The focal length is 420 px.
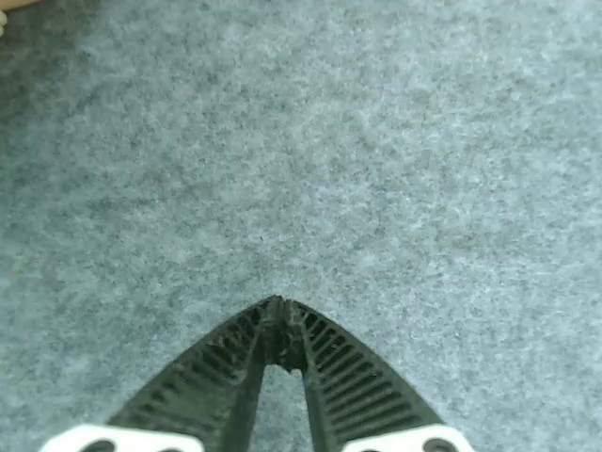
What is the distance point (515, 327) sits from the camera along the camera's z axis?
0.446 ft

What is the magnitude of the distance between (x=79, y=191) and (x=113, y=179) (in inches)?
0.47

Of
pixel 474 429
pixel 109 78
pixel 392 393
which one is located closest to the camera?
pixel 392 393

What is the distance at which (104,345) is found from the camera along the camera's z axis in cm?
13.6

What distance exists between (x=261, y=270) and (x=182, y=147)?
0.05 m

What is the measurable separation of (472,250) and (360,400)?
78 mm

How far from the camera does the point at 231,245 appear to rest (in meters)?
0.14

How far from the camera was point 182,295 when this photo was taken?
13.8cm

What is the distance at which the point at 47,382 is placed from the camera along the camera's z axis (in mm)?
134

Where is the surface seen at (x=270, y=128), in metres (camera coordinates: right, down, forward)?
(-0.014, -0.034, 0.148)

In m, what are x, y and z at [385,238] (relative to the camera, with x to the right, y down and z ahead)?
(0.024, 0.004, 0.141)

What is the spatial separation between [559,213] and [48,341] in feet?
0.56

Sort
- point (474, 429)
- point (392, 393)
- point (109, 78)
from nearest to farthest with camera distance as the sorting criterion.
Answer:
point (392, 393) < point (474, 429) < point (109, 78)

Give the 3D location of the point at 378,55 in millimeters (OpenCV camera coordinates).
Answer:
(24, -61, 152)

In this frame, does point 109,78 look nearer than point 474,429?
No

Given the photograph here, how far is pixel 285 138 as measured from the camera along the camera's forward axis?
0.15m

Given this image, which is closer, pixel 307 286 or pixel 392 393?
pixel 392 393

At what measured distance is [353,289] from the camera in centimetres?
13.9

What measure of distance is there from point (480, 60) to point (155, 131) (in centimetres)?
11.7

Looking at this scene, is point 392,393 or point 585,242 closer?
point 392,393

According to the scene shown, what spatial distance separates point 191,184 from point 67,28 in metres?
0.08

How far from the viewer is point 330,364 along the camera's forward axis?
0.09 meters

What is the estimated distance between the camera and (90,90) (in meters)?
0.15
